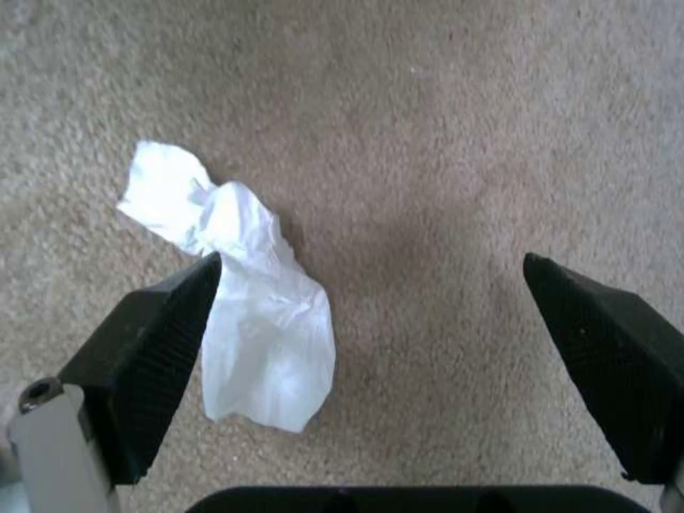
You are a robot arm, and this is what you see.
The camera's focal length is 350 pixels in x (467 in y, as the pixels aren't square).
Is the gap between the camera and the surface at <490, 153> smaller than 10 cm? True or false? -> false
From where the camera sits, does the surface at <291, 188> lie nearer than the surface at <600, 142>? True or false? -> true
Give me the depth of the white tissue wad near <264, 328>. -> 16.2 cm
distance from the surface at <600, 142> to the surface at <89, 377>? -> 27.5 cm
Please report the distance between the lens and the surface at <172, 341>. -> 9.1 cm
